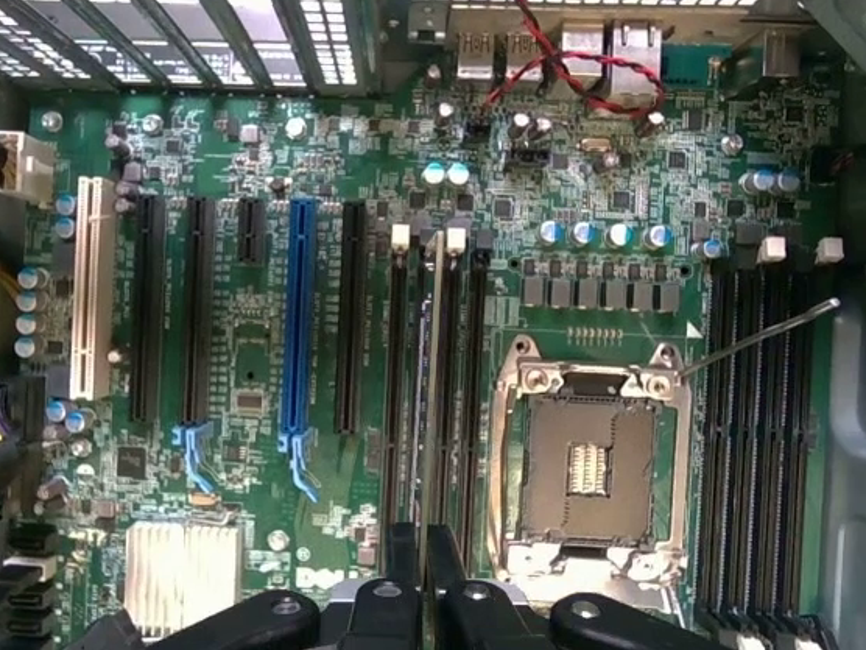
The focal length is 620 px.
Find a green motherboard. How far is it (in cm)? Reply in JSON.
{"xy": [306, 515], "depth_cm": 24.7}
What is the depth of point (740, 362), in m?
0.233
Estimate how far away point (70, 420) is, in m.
0.241
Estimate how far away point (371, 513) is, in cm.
24.5
